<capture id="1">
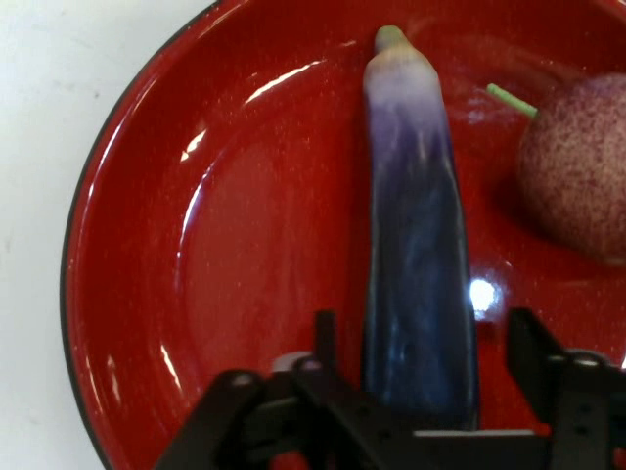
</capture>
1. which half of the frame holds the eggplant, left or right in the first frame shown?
Right
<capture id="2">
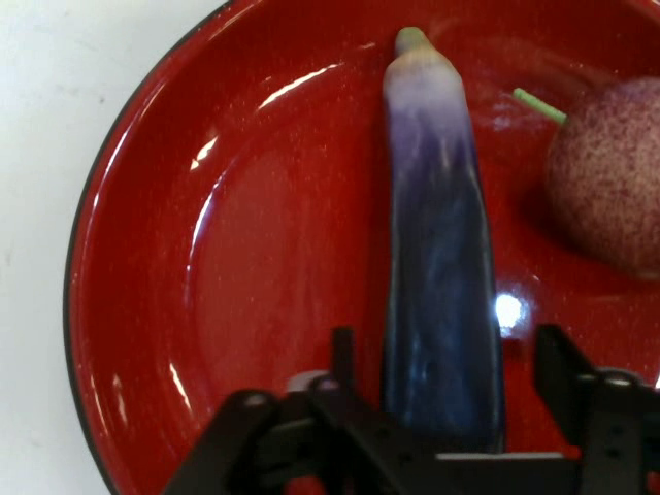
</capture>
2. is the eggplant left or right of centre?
Right
